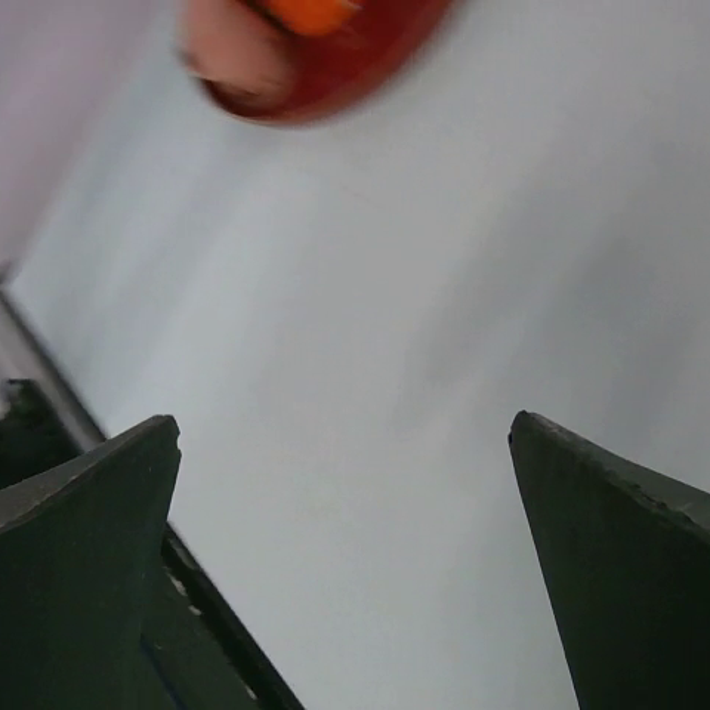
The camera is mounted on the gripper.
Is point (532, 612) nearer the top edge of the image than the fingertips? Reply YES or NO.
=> NO
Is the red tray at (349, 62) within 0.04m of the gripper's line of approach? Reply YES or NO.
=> NO
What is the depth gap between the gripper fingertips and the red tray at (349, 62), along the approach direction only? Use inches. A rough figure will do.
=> around 16in
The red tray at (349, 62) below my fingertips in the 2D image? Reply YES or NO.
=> NO
